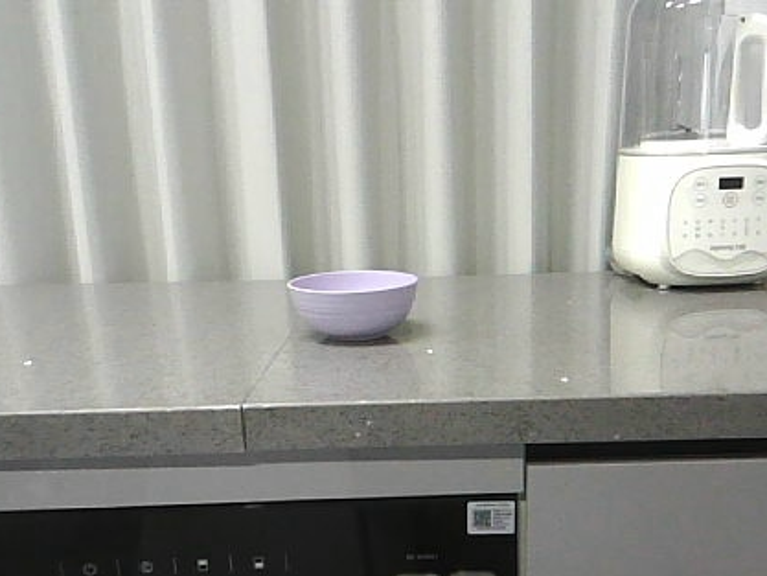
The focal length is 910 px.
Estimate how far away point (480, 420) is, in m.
0.735
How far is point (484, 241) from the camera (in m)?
1.380
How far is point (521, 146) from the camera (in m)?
1.310
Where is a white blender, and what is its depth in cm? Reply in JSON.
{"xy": [701, 183], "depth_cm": 110.4}
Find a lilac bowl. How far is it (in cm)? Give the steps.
Pixel: (350, 304)
Opposite edges: (295, 305), (411, 305)
Apparent size = 411 − 295 = 116 px
Actual size ≈ 11.6 cm
Distance from the camera = focal length × actual size / apparent size = 910 × 11.6 / 116 = 91.0 cm
